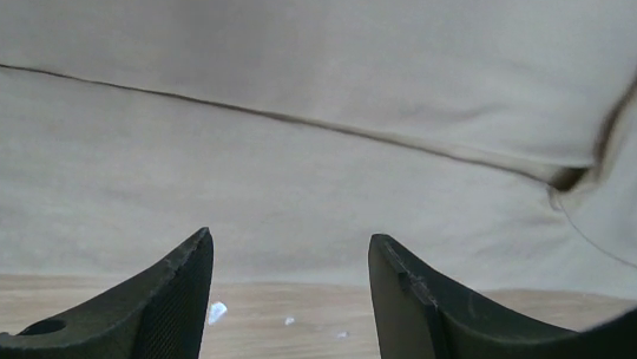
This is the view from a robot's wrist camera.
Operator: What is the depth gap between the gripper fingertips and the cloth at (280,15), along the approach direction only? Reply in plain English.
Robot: In the pointing direction, the distance still to close between the jaws and the cloth at (280,15) is 0.077 m.
